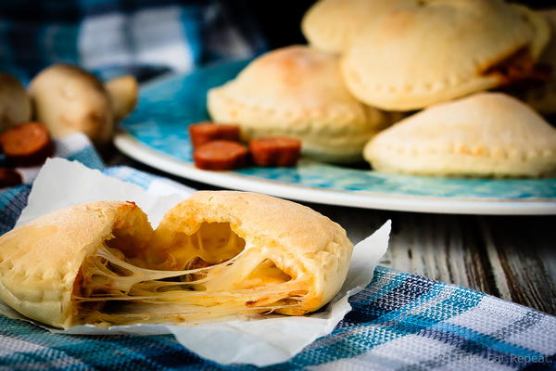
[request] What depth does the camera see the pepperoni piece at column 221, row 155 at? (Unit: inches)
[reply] 20.9
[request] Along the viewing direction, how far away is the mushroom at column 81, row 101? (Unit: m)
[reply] 0.590
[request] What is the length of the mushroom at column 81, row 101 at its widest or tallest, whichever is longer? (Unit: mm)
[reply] 59
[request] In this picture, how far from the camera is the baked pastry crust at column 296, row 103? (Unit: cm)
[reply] 58.3
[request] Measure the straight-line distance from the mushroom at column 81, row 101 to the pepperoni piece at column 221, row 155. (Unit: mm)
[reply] 107
